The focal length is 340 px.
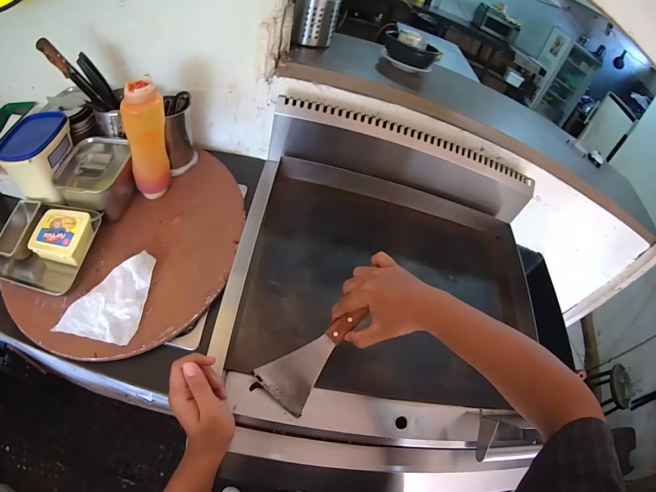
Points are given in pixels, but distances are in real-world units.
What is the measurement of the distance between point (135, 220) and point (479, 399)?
757 millimetres

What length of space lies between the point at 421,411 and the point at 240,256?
0.406 meters

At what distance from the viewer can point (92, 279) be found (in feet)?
1.741

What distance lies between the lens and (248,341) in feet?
1.563

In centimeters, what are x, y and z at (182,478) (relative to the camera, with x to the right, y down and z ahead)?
(-15.9, 26.2, 29.0)

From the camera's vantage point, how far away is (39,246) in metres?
0.477

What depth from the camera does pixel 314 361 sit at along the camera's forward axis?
449 mm

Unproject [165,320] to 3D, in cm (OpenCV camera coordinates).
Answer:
(-28.4, 12.7, 53.4)

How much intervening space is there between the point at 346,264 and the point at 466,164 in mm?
343

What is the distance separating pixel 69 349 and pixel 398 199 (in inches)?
28.17

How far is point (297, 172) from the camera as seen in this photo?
27.06 inches

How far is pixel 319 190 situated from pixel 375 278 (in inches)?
12.32

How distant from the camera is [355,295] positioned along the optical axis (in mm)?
431

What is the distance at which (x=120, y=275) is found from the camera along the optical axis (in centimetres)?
53.1

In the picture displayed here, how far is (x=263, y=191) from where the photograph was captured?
2.032 ft

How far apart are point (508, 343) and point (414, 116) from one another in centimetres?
54.8

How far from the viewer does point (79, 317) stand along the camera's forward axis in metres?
0.470

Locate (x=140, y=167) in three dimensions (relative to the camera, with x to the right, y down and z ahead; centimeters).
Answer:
(-36.1, -16.4, 58.0)
